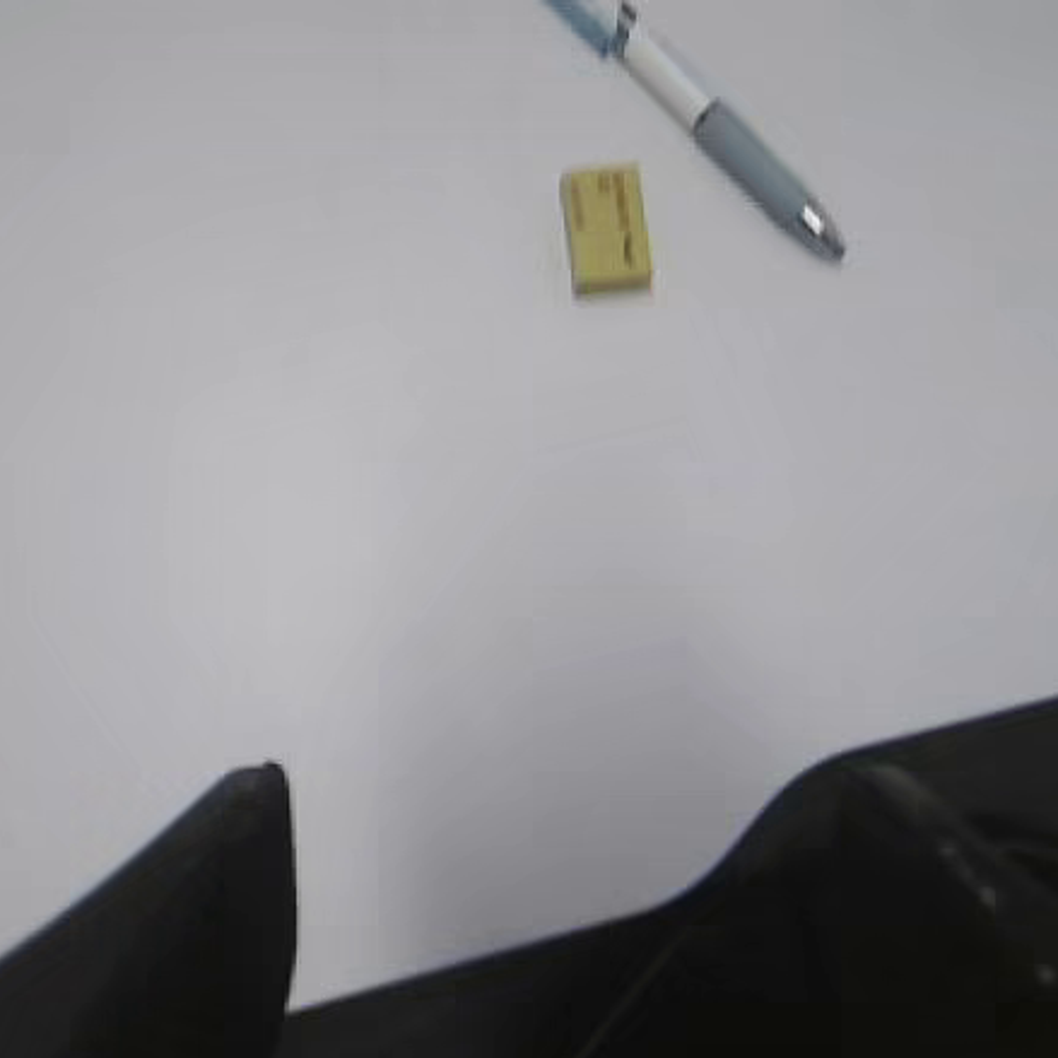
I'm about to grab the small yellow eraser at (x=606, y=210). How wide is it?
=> 0.8 in
